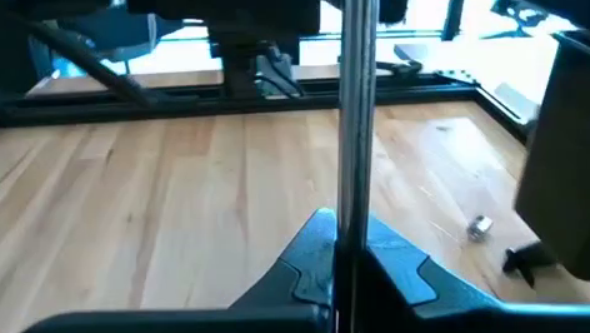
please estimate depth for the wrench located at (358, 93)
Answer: About 7.7 centimeters
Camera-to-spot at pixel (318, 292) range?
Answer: About 6.3 centimeters
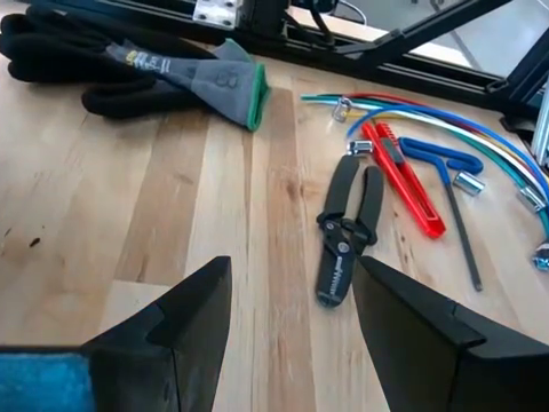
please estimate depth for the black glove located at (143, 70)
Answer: About 33.0 centimeters
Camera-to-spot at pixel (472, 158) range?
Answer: About 41.7 centimeters
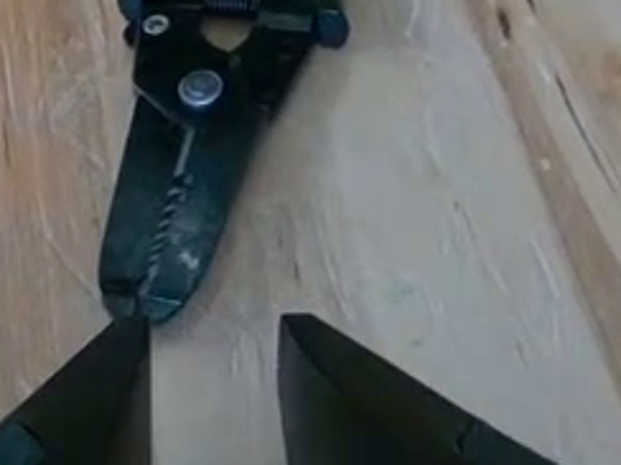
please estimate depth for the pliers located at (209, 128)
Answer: About 16.4 centimeters
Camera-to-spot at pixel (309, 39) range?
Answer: About 17.7 centimeters
